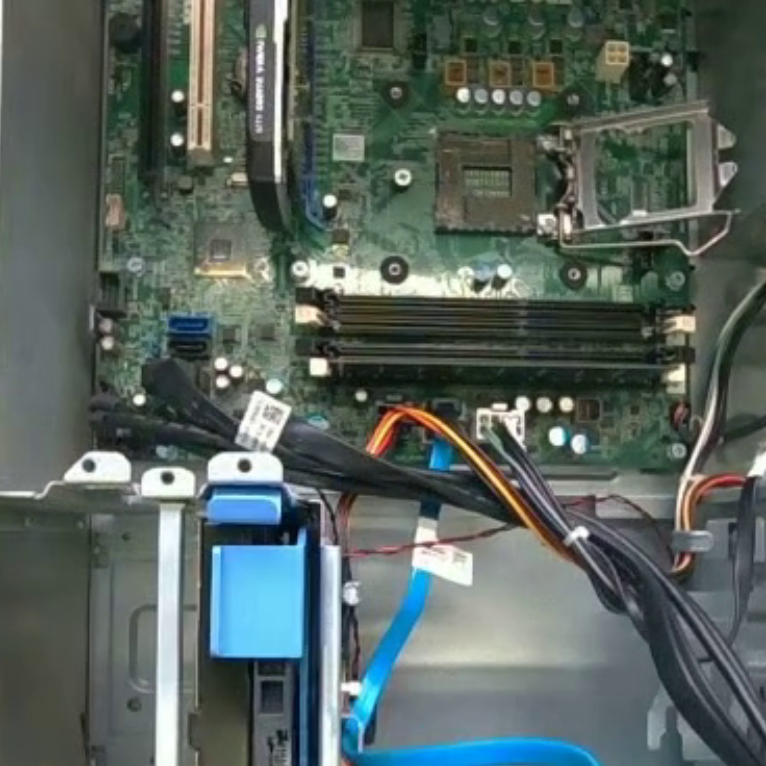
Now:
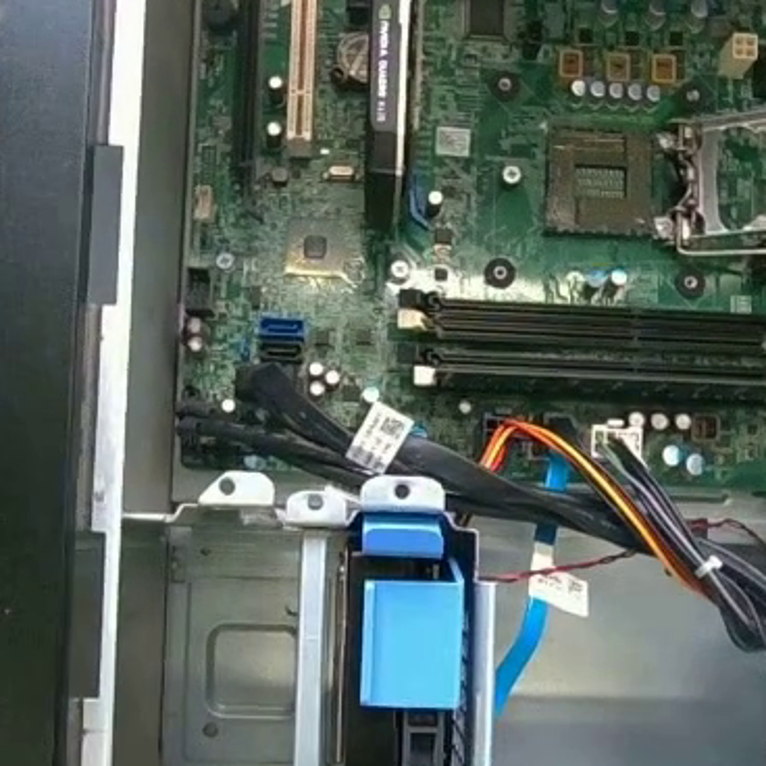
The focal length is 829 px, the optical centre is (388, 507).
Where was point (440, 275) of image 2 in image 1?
[338, 273]
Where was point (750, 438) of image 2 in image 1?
[633, 418]
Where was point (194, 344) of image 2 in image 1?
[106, 343]
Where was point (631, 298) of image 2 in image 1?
[518, 290]
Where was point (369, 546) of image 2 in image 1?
[213, 515]
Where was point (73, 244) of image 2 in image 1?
out of view
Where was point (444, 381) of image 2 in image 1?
[340, 372]
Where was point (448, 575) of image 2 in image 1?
[294, 541]
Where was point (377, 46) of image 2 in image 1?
[254, 64]
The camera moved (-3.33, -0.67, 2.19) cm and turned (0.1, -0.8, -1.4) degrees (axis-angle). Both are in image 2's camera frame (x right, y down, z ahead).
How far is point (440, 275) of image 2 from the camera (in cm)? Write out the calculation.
In image 1: (338, 273)
Lens distortion: small
Without the rotation = (338, 273) rotated by (-0.1, 0.8, 1.4) degrees = (355, 274)
Parallax in x = 355 − 440 = -85 px
Pixels from centre = 355 − 388 = -33 px
Depth = (focal length × move right − pixels from centre × move ahead) / parallax = (829 × (-3.33) − (-33) × 2.19) / (-85) = (-2760.57 − (-72.27)) / (-85) = -2688.3 / (-85) = 31.6 cm
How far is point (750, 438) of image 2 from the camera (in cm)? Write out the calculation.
In image 1: (633, 418)
Lens distortion: small
Without the rotation = (633, 418) rotated by (-0.1, 0.8, 1.4) degrees = (648, 425)
Parallax in x = 648 − 750 = -102 px
Pixels from centre = 648 − 388 = 260 px
Depth = (focal length × move right − pixels from centre × move ahead) / parallax = (829 × (-3.33) − 260 × 2.19) / (-102) = (-2760.57 − 569.4) / (-102) = -3329.97 / (-102) = 32.6 cm
